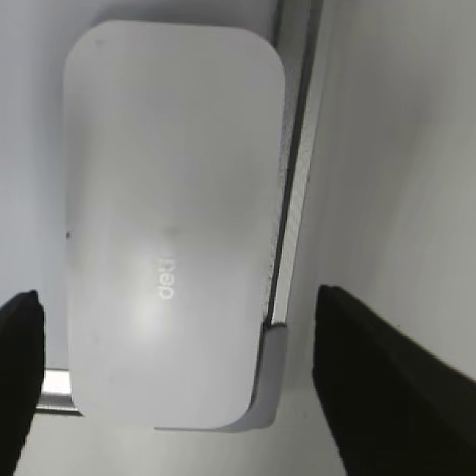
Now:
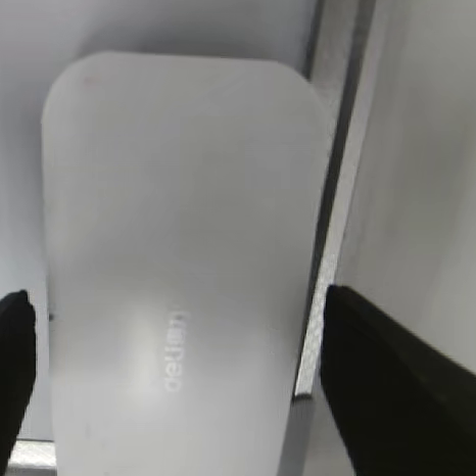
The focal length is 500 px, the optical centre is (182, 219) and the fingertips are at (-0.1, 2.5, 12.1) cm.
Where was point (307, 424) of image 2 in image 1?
[282, 350]
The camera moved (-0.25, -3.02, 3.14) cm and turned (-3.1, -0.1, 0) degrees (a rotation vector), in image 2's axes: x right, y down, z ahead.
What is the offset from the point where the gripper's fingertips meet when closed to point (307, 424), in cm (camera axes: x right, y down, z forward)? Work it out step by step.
Match in image 1: (282, 350)
Lens distortion: small
Without the rotation = (282, 350) rotated by (3.1, 0.1, 0) degrees = (282, 322)
Parallax in y = 322 - 424 = -102 px
Pixels from centre = 322 - 219 = 103 px
Depth = (focal length * move down - pixels from centre * move ahead) / parallax = (500 * (-3.02) - 103 * 3.14) / (-102) = (-1510 - 323.42) / (-102) = -1833.42 / (-102) = 18.0 cm
Right of the camera = (x - centre x) * depth / focal length = (307 - 182) * 18.0 / 500 = 4.5 cm
Down from the camera = (y - centre y) * depth / focal length = (424 - 219) * 18.0 / 500 = 7.4 cm
Offset = (right, down, depth) - fingertips = (4.5, 7.4, 18.0) - (-0.1, 2.5, 12.1) = (4.6, 4.9, 5.9) cm
Would closing now pinch that exact spot? no
